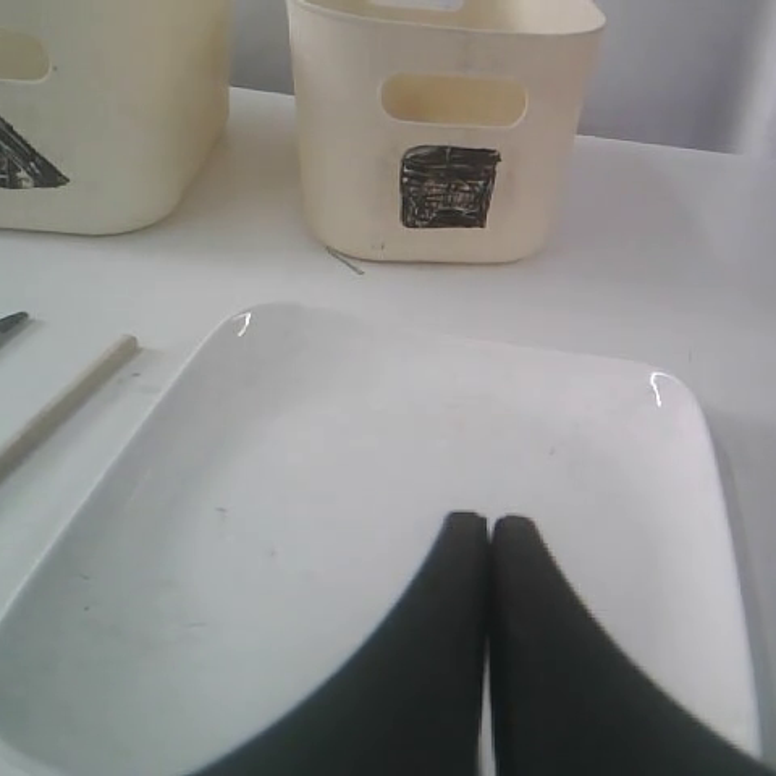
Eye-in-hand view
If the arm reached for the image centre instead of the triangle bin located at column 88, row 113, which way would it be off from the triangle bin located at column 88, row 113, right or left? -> right
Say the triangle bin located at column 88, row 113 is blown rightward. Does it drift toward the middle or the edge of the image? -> the middle
